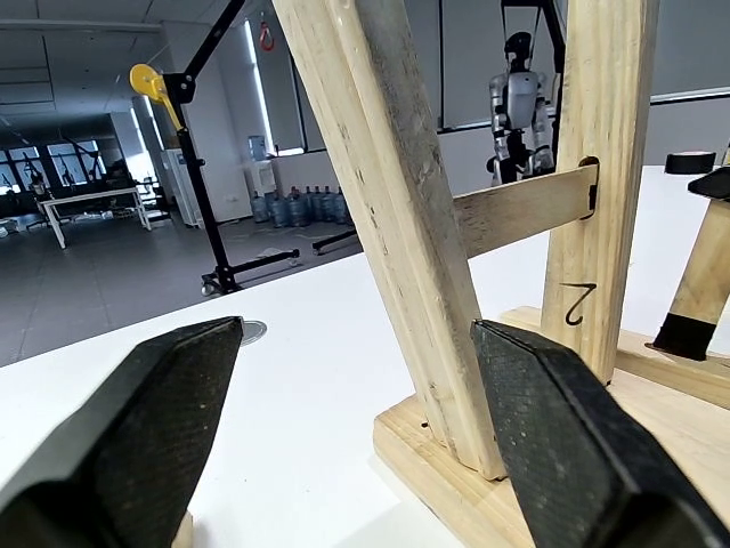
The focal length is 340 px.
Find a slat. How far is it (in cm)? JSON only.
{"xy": [500, 216], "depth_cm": 14.3}
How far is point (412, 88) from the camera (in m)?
0.11
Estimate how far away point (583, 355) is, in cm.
20.1
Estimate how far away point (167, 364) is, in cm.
6.4
